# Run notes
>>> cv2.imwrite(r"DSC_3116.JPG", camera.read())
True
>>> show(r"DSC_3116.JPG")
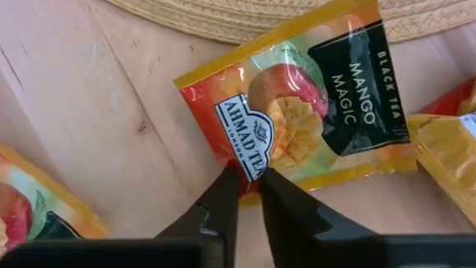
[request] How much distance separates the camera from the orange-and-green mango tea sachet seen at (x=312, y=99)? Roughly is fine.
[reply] 10 cm
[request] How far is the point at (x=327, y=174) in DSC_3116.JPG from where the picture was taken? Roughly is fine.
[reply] 10 cm
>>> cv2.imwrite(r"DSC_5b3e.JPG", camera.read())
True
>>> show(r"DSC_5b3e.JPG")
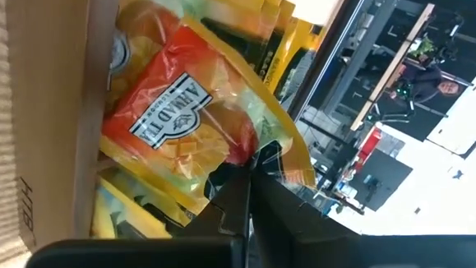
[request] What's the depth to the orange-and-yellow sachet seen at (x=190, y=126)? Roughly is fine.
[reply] 10 cm
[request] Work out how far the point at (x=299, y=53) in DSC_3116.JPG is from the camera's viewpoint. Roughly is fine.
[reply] 9 cm
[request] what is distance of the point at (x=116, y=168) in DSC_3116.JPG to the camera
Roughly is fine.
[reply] 12 cm
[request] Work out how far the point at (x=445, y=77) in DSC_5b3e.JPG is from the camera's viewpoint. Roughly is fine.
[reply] 257 cm
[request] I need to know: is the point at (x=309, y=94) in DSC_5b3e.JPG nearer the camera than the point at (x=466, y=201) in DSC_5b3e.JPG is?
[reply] Yes
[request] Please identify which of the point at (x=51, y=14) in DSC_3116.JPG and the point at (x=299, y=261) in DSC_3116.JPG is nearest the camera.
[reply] The point at (x=299, y=261) in DSC_3116.JPG
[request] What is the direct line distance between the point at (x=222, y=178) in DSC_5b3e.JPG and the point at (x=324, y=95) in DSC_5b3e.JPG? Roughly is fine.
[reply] 269 cm
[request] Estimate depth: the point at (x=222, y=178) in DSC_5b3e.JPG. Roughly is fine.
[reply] 10 cm
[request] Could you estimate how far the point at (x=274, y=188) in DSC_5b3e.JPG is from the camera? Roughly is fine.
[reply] 9 cm
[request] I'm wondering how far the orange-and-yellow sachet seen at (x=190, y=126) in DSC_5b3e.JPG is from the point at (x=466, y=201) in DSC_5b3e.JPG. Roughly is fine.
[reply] 376 cm
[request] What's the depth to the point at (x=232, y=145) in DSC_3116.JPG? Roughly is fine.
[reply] 10 cm
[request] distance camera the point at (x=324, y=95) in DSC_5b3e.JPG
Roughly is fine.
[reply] 262 cm
